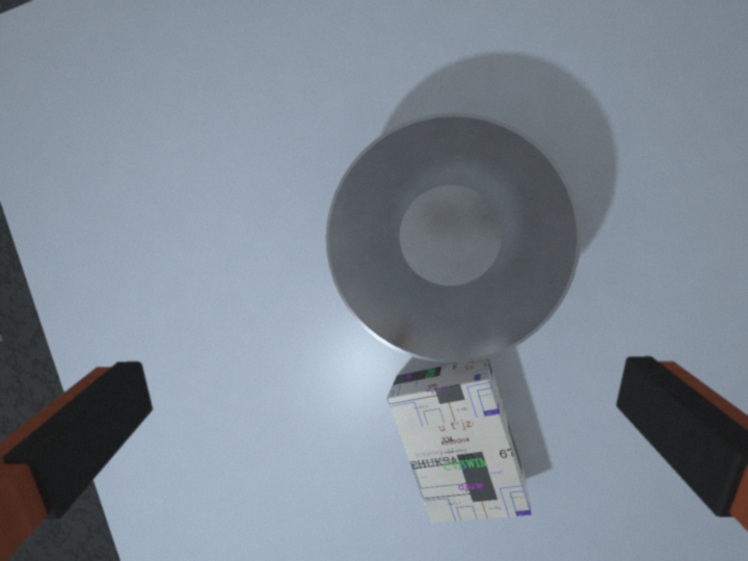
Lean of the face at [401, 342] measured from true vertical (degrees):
36
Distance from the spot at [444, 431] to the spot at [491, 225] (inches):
7.0
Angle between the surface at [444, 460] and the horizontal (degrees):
0
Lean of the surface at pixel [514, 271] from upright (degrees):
38
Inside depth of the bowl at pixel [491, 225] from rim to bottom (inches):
2.3
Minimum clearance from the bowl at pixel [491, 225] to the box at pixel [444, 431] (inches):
1.3
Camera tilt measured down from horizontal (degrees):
70
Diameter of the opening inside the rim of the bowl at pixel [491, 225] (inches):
6.8
